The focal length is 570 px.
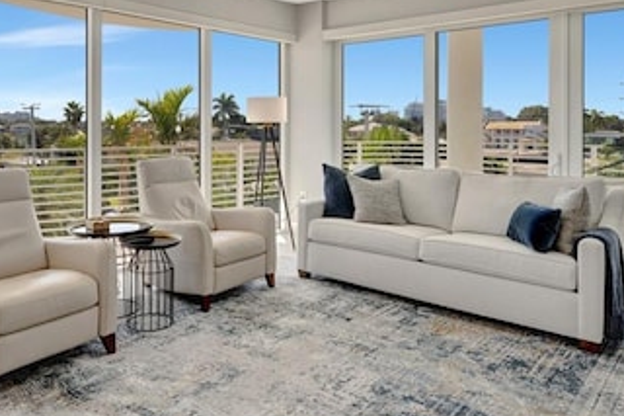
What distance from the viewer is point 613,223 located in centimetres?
409

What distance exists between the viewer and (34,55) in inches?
157

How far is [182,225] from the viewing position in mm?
3872

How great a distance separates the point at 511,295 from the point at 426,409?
1257 mm

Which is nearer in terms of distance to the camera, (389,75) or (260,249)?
(260,249)

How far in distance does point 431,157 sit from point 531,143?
0.92 meters

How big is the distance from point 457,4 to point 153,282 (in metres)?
3.65

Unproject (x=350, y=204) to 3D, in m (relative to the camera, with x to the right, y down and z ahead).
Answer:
(0.28, -0.05, 4.73)

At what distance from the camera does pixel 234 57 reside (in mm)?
5744

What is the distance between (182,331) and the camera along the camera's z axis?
11.5 ft

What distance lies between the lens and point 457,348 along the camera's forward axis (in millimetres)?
3450

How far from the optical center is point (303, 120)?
6.41 metres

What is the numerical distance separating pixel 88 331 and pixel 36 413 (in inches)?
22.6

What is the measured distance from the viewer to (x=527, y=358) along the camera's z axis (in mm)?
3360

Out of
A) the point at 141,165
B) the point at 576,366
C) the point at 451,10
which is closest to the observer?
the point at 576,366

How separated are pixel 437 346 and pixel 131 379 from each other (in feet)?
5.62

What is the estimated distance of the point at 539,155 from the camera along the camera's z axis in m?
5.11

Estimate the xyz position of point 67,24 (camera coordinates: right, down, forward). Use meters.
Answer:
(-1.95, -1.45, 4.16)

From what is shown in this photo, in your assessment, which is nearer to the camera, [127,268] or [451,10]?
[127,268]

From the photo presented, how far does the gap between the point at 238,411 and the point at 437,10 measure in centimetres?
418

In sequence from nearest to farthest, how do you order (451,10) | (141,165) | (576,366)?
(576,366) → (141,165) → (451,10)

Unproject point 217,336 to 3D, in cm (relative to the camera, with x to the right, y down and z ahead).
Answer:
(-58, 75, 344)

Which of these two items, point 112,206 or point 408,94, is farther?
point 408,94
